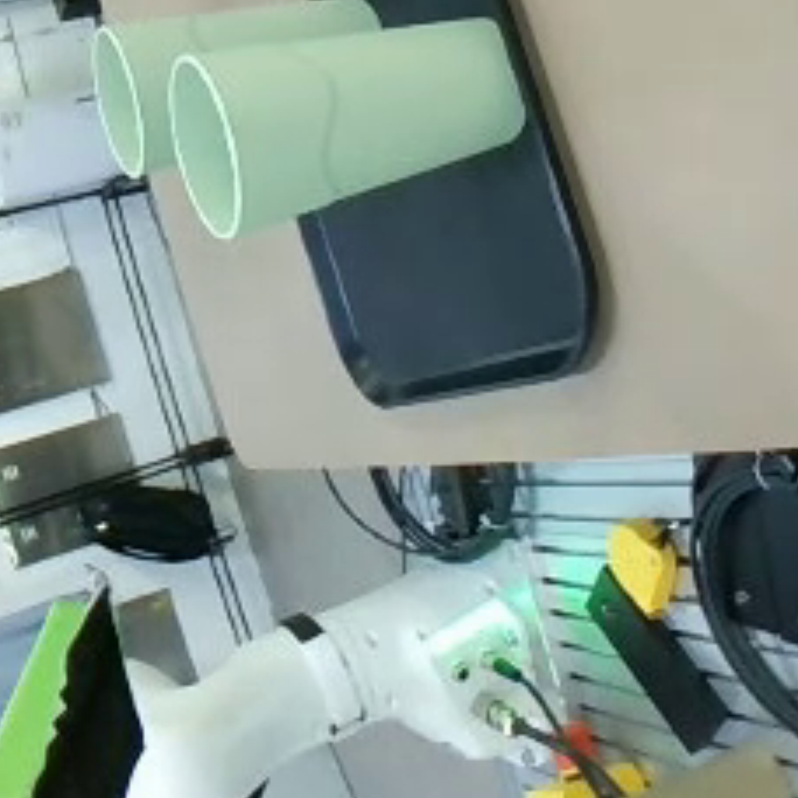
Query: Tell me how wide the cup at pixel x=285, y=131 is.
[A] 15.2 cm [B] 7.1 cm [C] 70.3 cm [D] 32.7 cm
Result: [B]
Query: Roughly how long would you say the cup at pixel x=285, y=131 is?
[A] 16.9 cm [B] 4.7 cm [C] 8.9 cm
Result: [A]
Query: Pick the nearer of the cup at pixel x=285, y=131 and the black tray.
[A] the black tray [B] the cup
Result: [B]
